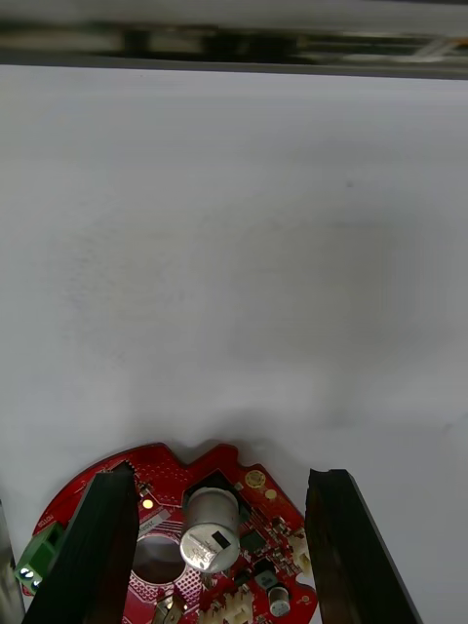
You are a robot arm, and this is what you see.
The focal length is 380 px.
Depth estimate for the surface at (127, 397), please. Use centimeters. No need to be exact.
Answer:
11 centimeters
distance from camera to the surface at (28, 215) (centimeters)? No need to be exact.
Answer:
9 centimeters
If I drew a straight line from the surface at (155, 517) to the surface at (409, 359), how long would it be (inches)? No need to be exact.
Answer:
4 inches
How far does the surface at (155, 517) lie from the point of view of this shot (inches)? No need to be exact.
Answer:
5 inches
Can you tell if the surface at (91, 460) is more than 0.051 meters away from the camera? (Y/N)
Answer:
Y
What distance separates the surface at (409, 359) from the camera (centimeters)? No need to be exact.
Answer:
11 centimeters
